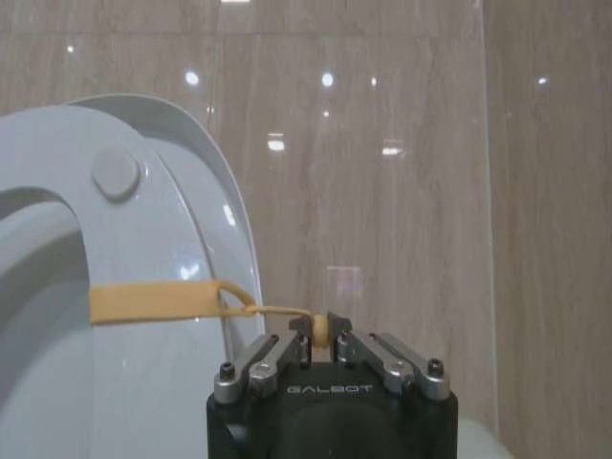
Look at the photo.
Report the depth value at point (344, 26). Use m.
0.574 m
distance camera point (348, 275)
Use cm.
50.4 cm
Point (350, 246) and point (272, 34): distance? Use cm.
33.3 cm
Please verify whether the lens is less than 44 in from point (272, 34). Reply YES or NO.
YES
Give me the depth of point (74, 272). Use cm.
27.7 cm
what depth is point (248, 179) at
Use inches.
21.3 in
